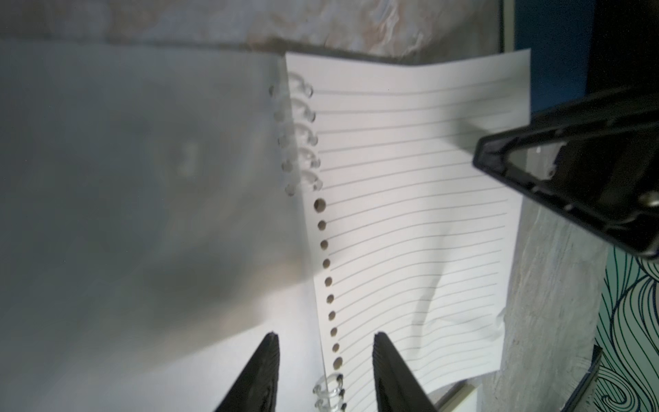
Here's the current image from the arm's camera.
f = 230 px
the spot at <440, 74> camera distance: 14.2 cm
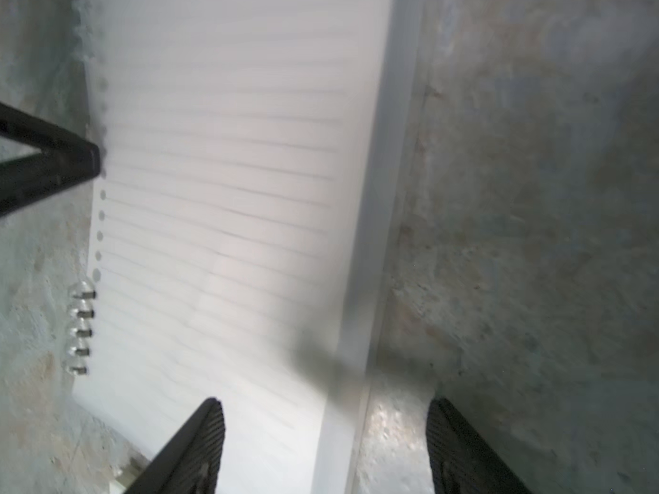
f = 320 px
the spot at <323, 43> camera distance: 10.3 cm
